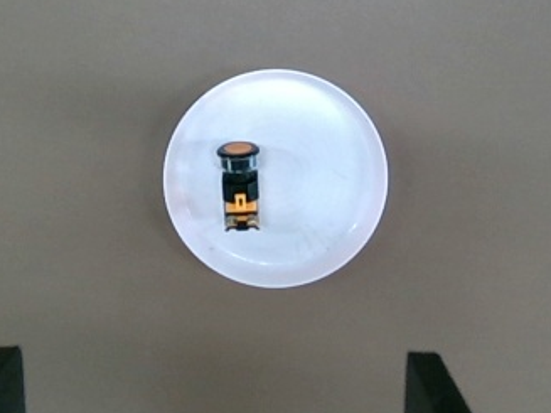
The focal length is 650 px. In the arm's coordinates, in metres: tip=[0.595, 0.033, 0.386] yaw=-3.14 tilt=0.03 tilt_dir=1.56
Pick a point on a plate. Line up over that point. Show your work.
Plate: at (320, 157)
Spot straight below the gripper: (246, 136)
Error right in the picture ≈ 0.063 m
Error up in the picture ≈ -0.018 m
Picture right, in the arm's axes = (cos(yaw), sin(yaw)) = (cos(-3.14), sin(-3.14)) = (-1.000, -0.002)
Picture up, in the arm's axes = (-sin(yaw), cos(yaw)) = (0.002, -1.000)
Move = error right × picture right + error up × picture up = 0.063 × (-1.000, -0.002) + (-0.018) × (0.002, -1.000) = (-0.063, 0.018) m
Goal = tip + move = (0.595, 0.033) + (-0.063, 0.018) = (0.532, 0.051) m
Length of the move = √((-0.063)² + 0.018²) = 0.066 m
Lined up before the move (within 0.02 m)? 0.066 ≥ 0.02, so no
